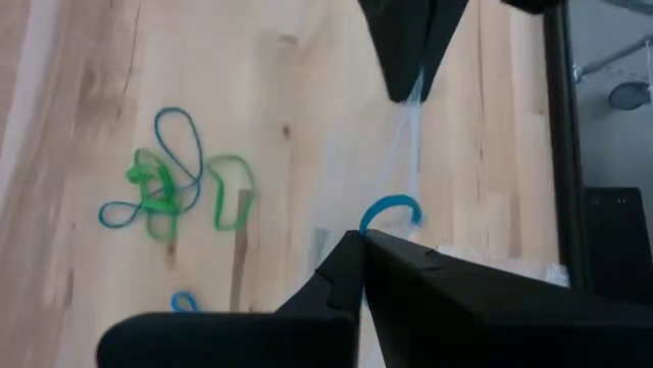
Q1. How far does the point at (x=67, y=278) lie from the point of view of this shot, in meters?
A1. 0.248 m

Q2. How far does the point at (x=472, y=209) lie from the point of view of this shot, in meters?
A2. 0.353 m

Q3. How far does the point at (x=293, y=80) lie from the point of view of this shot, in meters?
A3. 0.320 m

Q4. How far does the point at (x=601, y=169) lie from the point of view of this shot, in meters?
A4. 1.393 m

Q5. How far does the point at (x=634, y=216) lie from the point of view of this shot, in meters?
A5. 0.621 m

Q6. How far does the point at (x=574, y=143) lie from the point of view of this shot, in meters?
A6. 0.384 m

